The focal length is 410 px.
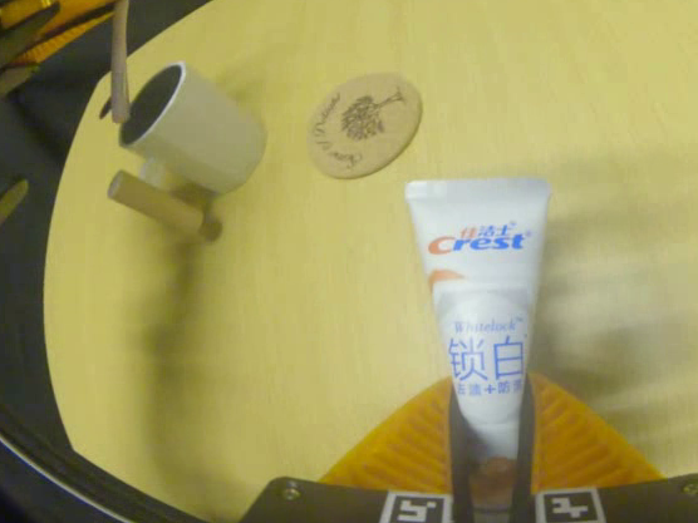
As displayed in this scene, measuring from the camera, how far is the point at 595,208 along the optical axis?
0.20 metres

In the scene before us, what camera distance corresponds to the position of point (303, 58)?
36.4 centimetres

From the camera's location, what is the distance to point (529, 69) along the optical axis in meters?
0.23

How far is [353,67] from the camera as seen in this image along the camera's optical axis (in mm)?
322

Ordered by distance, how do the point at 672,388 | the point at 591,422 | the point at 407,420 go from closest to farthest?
the point at 591,422, the point at 407,420, the point at 672,388

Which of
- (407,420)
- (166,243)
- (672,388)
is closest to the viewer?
(407,420)

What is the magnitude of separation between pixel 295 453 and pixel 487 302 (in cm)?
23.4

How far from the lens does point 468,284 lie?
0.342 feet

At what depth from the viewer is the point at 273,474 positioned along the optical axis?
27.4 cm

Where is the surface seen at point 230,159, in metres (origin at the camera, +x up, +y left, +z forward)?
(0.091, 0.105, 0.321)

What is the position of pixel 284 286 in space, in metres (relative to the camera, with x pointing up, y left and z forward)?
(-0.021, 0.049, 0.296)

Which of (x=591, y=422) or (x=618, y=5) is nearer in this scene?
(x=591, y=422)

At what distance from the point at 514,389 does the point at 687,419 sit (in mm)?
136

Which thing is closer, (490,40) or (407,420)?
(407,420)

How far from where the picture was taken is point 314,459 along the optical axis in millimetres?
258

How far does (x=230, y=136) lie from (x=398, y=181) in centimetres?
15.1

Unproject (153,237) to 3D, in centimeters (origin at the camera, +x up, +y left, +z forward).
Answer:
(2.2, 21.9, 40.6)

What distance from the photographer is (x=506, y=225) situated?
0.10 metres

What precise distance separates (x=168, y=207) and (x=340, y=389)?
0.616ft

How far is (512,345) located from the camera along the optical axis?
0.11 m

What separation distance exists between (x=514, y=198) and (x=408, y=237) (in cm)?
15.5

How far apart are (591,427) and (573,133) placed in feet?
0.66

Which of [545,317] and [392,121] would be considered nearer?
[545,317]
